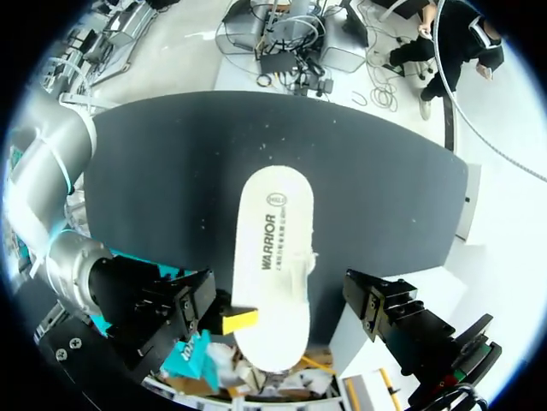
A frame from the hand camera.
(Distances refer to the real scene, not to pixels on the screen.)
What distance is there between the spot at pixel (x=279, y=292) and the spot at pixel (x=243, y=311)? around 40 millimeters
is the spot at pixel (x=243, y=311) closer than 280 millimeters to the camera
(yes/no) yes
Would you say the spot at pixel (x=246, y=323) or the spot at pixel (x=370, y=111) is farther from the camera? the spot at pixel (x=370, y=111)
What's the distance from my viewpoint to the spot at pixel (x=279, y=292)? around 163 millimeters
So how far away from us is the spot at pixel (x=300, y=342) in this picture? around 171 millimeters
